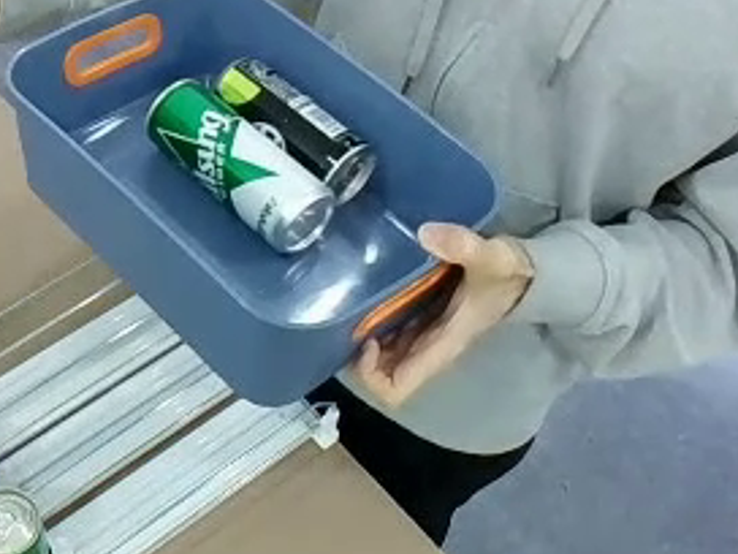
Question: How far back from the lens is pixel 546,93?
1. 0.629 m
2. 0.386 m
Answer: 1

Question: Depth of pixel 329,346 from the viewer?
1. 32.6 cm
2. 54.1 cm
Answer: 2

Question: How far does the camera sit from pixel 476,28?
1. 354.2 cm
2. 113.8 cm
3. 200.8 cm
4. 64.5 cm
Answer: 4

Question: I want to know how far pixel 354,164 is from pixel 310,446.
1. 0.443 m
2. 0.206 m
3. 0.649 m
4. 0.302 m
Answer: 4

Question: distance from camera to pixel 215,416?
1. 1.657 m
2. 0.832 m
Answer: 2

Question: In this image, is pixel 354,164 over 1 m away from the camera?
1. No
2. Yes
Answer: 1

